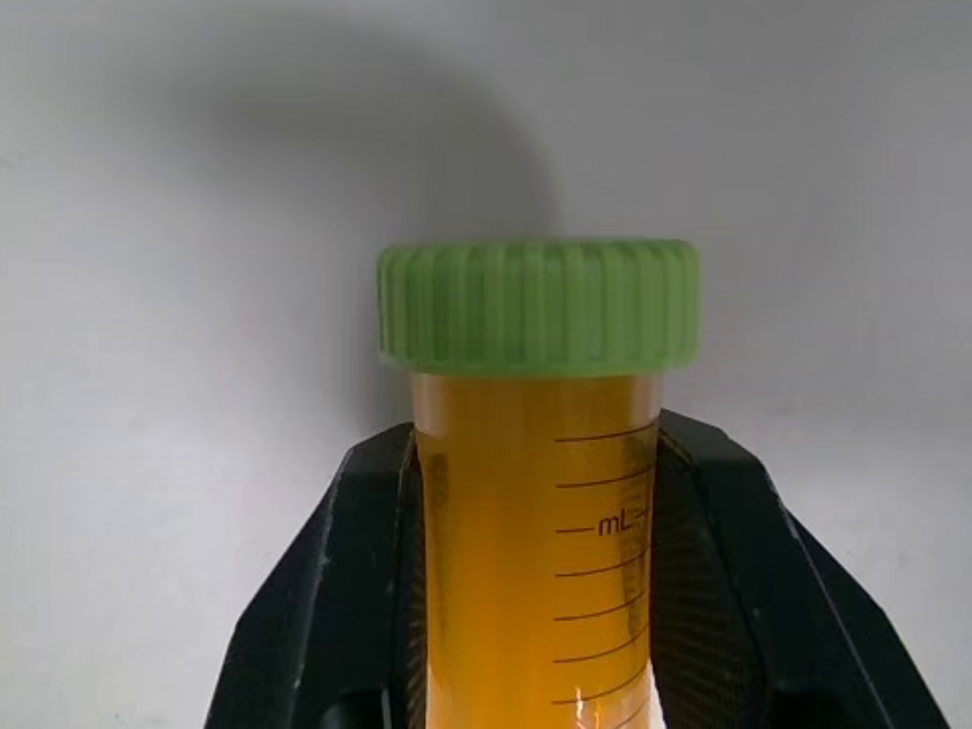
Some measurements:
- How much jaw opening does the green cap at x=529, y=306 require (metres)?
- About 0.013 m
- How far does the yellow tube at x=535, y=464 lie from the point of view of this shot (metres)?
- About 0.080 m
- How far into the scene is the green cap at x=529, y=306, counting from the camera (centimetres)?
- About 7.6 cm
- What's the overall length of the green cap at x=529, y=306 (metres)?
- About 0.034 m
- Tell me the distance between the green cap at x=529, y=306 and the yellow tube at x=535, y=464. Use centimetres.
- About 1.6 cm
